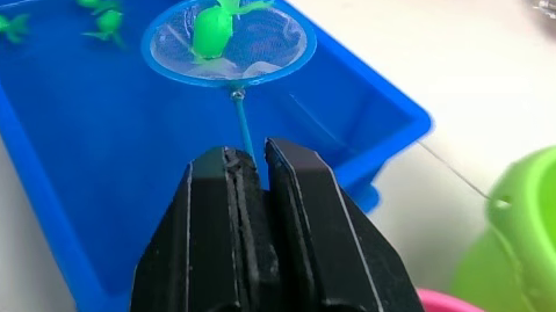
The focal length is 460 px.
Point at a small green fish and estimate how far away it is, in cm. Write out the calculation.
Position in the image: (109, 22)
Edges: (103, 40), (114, 9)
Size in pixels = √((114 - 103)² + (40 - 9)²) = 33 px
Real size ≈ 2.7 cm
Distance = focal length × real size / size in pixels = 460 × 2.7 / 33 = 37.6 cm
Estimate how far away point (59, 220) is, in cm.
18.9
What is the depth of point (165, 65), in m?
0.190
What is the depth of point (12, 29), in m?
0.345
